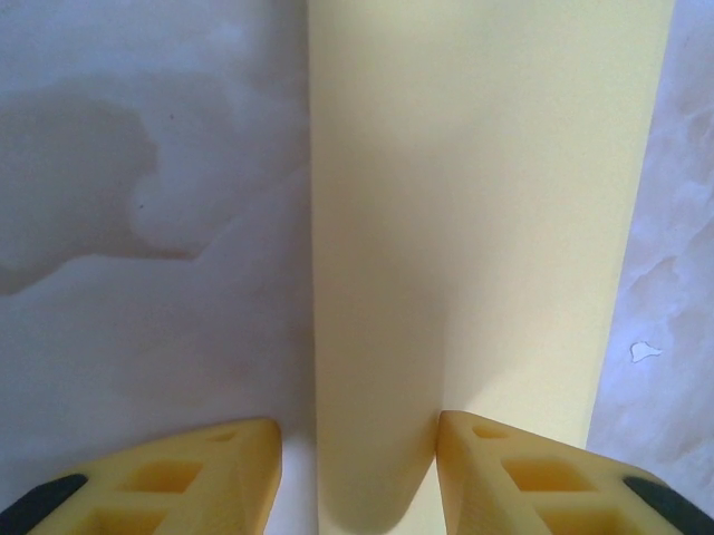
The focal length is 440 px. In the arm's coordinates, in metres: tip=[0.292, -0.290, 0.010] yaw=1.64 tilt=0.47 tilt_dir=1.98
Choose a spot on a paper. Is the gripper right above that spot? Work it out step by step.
Paper: at (480, 201)
Spot straight below the gripper: (353, 431)
Gap right in the image ≈ 0.027 m
Gap up in the image ≈ 0.048 m
Image right, in the arm's axes = (cos(yaw), sin(yaw)) = (cos(1.64), sin(1.64)) = (-0.069, 0.998)
Image up, in the arm's axes = (-sin(yaw), cos(yaw)) = (-0.998, -0.069)
Move = gap right × image right + gap up × image up = 0.027 × (-0.069, 0.998) + 0.048 × (-0.998, -0.069) = (-0.050, 0.024) m
New position = tip + move = (0.292, -0.290) + (-0.050, 0.024) = (0.242, -0.266) m
Length of the move = √((-0.050)² + 0.024²) = 0.055 m
Lined up (within 0.02 m)? 0.055 ≥ 0.02, so no
